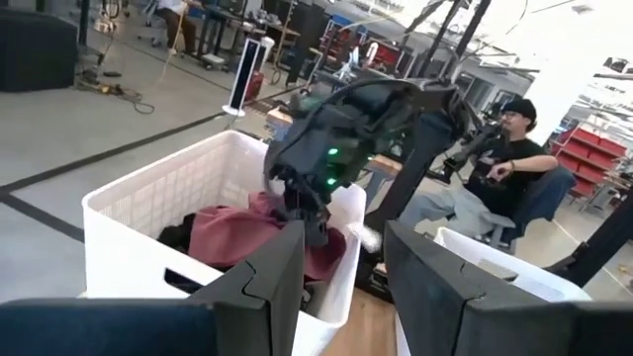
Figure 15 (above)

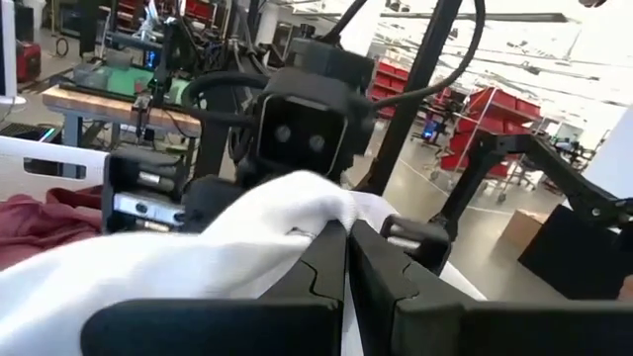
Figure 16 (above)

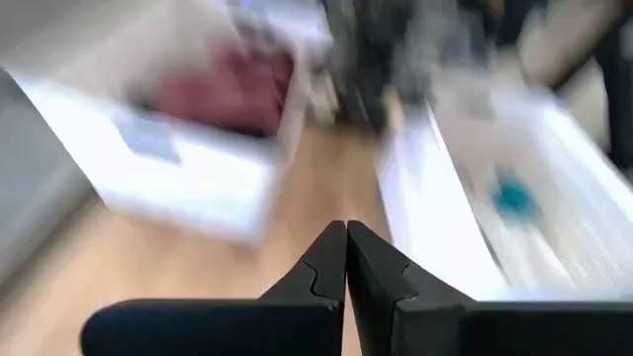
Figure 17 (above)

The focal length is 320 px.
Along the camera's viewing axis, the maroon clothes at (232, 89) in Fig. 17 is 48 cm out.
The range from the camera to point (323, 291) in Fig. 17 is 6 cm.
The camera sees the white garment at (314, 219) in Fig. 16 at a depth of 11 cm.
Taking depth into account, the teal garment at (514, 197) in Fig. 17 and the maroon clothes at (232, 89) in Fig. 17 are 56 cm apart.
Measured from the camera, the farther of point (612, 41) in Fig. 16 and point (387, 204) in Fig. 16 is point (612, 41) in Fig. 16.
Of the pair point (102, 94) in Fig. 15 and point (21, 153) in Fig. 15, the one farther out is point (102, 94) in Fig. 15.
